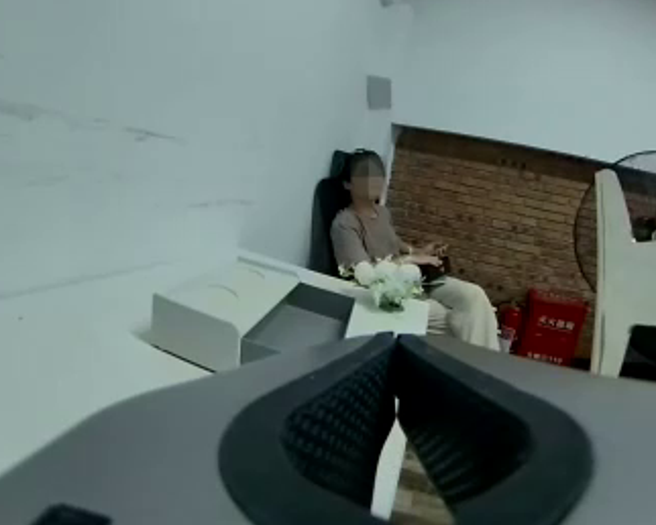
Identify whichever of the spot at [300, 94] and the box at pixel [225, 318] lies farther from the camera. the spot at [300, 94]
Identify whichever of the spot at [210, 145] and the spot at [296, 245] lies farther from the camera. the spot at [296, 245]
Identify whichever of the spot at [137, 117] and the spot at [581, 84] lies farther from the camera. the spot at [581, 84]
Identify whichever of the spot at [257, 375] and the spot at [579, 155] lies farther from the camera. the spot at [579, 155]
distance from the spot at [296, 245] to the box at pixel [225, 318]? 0.998 m
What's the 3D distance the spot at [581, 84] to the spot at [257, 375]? 2.198 m
